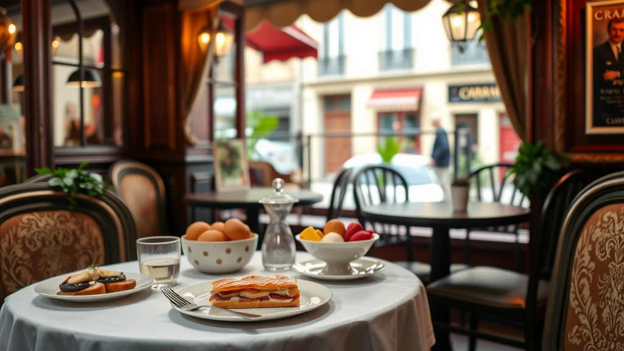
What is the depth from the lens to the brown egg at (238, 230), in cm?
139.2
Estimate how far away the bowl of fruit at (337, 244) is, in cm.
135.6
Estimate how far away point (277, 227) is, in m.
1.45
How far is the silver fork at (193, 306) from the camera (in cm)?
106.4
